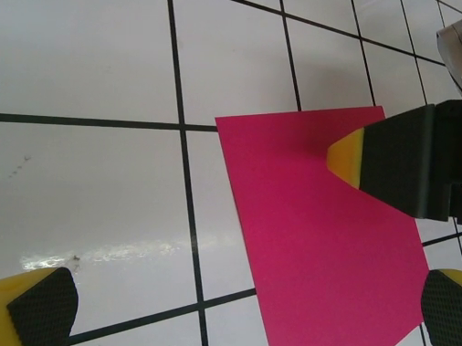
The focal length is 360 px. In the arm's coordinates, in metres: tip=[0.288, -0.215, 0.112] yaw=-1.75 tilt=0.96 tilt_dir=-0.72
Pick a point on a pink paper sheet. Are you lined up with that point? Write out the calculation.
Pink paper sheet: at (338, 261)
Spot straight below the gripper: (120, 279)
Offset right in the picture ≈ 0.155 m
Offset up in the picture ≈ 0.011 m
Picture right, in the arm's axes = (cos(yaw), sin(yaw)) = (cos(-1.75), sin(-1.75)) = (-0.178, -0.984)
Picture up, in the arm's axes = (-sin(yaw), cos(yaw)) = (0.984, -0.178)
Move = offset right × picture right + offset up × picture up = 0.155 × (-0.178, -0.984) + 0.011 × (0.984, -0.178) = (-0.017, -0.154) m
New position = tip + move = (0.288, -0.215) + (-0.017, -0.154) = (0.271, -0.369) m
Distance to move = √((-0.017)² + (-0.154)²) = 0.155 m
Lined up (within 0.02 m)? 0.155 ≥ 0.02, so no
